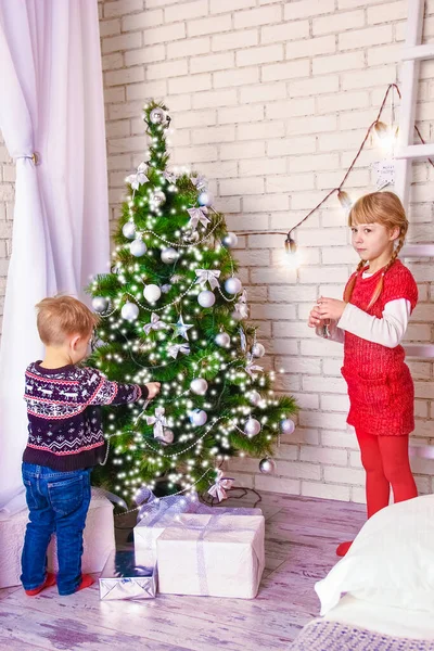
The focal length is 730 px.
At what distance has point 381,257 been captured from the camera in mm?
2344

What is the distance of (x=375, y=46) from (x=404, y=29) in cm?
12

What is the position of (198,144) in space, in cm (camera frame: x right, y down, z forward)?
(-8, -79, 317)

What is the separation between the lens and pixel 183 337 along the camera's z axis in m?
2.41

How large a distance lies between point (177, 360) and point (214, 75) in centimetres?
136

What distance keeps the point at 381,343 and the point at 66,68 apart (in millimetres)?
1484

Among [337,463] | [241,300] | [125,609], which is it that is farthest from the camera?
[337,463]

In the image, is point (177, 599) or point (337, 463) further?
point (337, 463)

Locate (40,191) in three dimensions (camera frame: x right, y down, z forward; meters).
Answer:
(-0.61, -0.46, 2.52)

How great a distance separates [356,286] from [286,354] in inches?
28.3

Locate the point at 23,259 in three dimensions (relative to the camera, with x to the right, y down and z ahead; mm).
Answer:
(-642, -218, 2416)

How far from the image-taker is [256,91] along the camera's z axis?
9.91ft

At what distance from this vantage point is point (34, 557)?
2.22 meters

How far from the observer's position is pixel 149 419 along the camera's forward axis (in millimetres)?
2379

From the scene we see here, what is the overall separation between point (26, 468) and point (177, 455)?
50cm

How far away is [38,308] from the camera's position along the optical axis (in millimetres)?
2383

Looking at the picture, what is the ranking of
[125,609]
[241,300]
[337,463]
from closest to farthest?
[125,609]
[241,300]
[337,463]

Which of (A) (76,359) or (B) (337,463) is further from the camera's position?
(B) (337,463)

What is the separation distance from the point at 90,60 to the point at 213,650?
2.15 m

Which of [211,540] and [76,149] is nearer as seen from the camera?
[211,540]

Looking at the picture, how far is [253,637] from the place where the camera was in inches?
75.4

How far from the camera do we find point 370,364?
2.32 meters

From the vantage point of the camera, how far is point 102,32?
11.0 ft
